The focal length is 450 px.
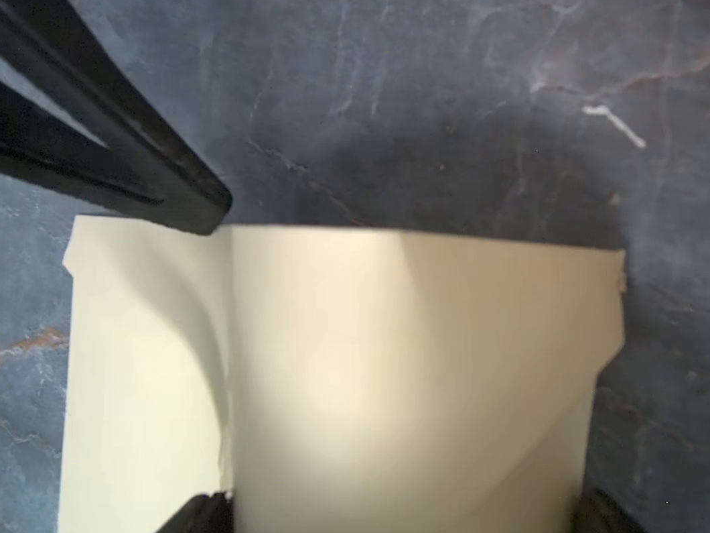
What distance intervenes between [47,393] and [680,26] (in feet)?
0.72

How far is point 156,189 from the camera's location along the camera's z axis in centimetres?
10.4

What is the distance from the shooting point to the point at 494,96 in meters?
0.10

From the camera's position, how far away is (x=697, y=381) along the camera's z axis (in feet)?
0.27

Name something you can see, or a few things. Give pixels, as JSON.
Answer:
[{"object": "envelope", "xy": [398, 379]}]

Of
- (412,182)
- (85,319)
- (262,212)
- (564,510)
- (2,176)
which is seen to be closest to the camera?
(564,510)

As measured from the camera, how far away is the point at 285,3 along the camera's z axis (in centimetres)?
12.9

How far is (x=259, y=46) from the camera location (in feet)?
0.44

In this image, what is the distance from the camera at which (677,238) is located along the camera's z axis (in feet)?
0.28

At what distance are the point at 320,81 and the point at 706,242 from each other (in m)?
0.10

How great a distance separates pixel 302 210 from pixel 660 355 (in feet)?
0.30

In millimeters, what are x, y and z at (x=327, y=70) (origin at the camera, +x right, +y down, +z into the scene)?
(-7, -50, 122)

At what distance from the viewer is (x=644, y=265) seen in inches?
3.43

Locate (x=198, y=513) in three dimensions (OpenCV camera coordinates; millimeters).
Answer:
(-29, 43, 90)

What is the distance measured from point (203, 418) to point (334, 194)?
0.07m

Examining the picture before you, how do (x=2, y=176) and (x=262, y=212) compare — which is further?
(x=2, y=176)

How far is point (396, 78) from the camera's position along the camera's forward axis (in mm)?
113
